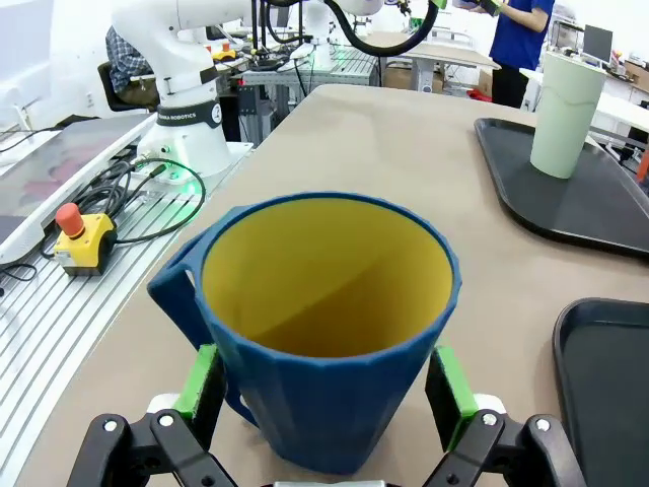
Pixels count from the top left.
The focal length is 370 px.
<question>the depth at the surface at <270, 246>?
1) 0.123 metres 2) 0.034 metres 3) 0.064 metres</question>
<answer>1)</answer>
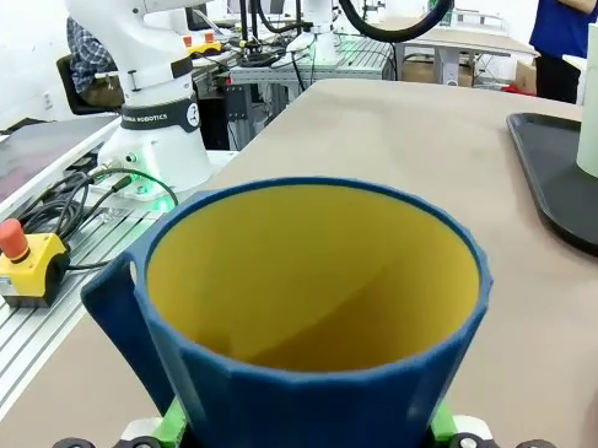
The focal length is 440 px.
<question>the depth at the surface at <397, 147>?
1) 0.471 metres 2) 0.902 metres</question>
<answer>1)</answer>
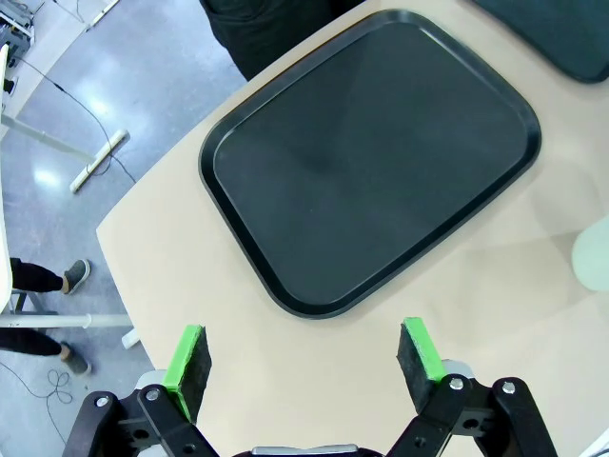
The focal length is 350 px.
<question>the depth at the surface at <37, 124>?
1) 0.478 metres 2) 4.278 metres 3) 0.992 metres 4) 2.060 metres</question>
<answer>4)</answer>
